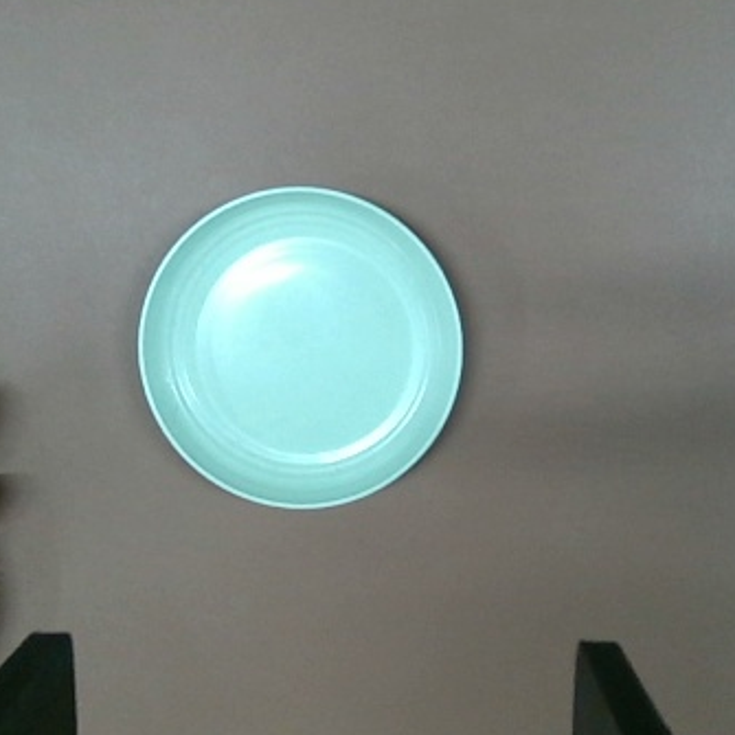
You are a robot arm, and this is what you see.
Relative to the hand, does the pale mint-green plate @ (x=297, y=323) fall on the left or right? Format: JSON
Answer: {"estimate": "left"}
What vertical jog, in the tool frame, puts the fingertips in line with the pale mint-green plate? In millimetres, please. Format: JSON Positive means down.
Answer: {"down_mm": -56}
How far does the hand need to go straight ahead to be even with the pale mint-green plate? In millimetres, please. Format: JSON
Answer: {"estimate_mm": 382}
